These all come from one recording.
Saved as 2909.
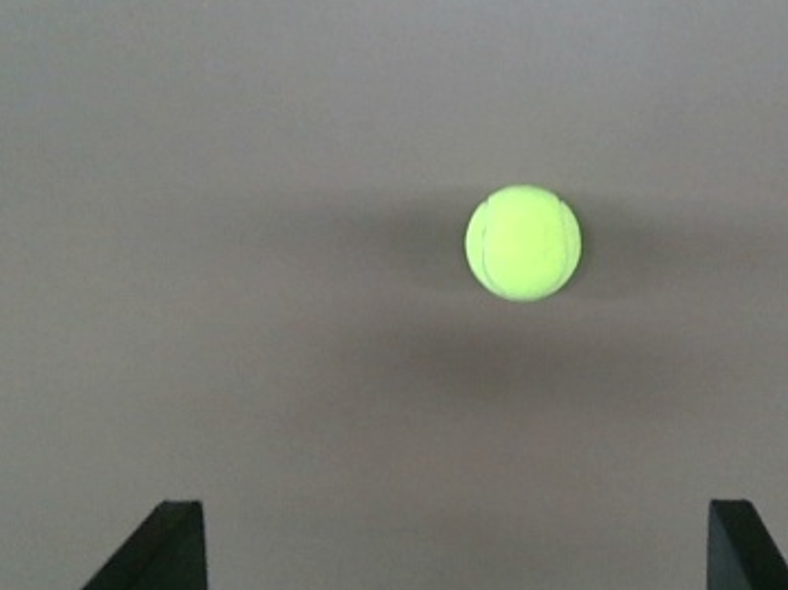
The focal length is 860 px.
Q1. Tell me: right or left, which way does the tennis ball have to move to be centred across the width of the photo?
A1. left

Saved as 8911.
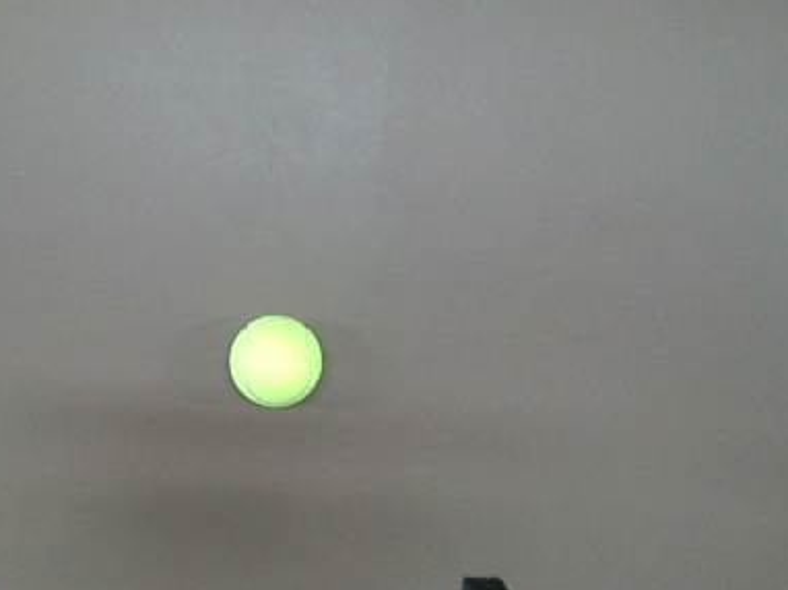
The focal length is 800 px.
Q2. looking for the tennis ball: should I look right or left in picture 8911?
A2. left

